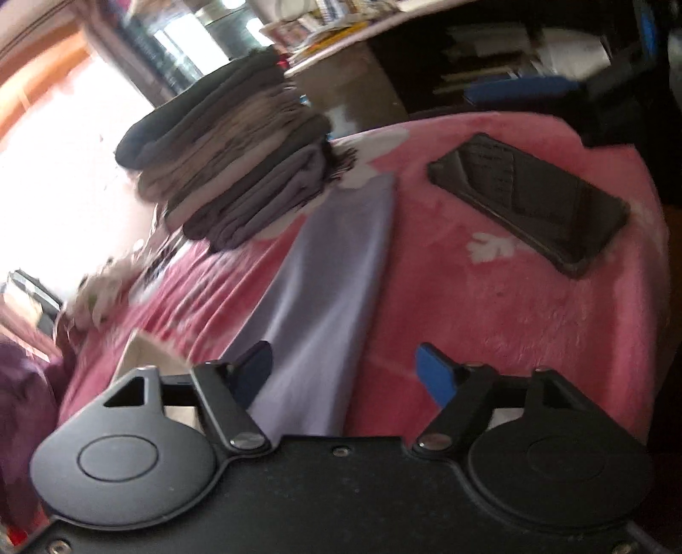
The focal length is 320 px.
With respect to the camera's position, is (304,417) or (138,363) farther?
(138,363)

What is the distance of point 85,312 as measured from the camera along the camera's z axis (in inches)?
23.38

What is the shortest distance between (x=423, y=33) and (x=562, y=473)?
1.131m

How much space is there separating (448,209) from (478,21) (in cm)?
94.7

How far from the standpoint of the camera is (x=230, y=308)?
28.7cm

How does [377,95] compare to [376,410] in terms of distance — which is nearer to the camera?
[376,410]

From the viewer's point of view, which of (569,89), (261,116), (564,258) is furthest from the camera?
(261,116)

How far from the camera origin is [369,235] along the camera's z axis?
0.242 meters

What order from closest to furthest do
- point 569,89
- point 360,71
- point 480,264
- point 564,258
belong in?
point 569,89 → point 564,258 → point 480,264 → point 360,71

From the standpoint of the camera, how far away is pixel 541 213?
6.85 inches

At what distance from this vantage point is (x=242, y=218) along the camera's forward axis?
1.276 ft

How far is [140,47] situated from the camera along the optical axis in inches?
54.56

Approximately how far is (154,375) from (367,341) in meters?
0.126

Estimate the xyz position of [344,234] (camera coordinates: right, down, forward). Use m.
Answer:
(0.001, -0.034, 0.261)

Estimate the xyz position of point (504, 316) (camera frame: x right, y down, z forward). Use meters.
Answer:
(0.085, 0.022, 0.151)

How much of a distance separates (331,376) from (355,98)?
0.993m

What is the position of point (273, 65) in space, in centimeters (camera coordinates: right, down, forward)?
(-9.2, -27.4, 34.5)

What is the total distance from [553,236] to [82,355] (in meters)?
0.887

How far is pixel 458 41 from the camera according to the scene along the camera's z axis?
0.806 metres

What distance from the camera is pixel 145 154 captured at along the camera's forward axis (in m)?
0.319

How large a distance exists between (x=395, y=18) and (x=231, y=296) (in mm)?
786

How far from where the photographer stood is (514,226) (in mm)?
177

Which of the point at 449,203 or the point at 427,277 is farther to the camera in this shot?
the point at 449,203
